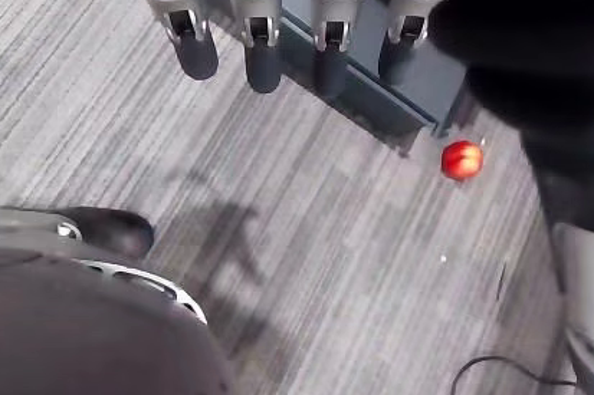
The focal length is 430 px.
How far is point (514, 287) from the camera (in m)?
0.785
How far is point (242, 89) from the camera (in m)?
0.669
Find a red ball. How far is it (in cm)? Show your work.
Pixel: (463, 155)
Edge pixels: (442, 160), (482, 160)
Size in the image = 482 - 442 = 40 px
True size: about 6.4 cm
Depth = focal length * true size / size in the image = 430 * 6.4 / 40 = 68.8 cm
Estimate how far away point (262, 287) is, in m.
0.641
